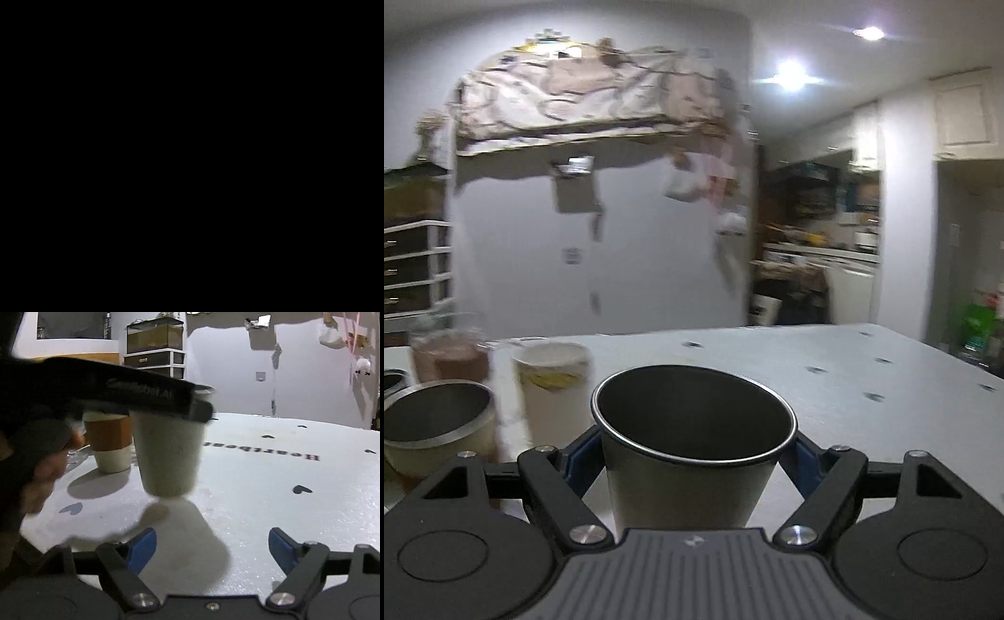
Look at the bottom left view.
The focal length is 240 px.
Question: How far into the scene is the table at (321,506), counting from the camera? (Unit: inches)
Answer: That's 9.3 in.

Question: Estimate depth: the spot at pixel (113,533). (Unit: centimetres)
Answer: 21.6 cm or so.

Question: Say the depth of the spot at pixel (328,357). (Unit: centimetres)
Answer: I'd say 102.9 cm.

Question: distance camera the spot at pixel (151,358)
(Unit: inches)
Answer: About 49.8 in.

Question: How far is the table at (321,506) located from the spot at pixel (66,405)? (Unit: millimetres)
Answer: Straight line: 260 mm.

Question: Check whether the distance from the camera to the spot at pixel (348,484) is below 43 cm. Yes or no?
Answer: Yes

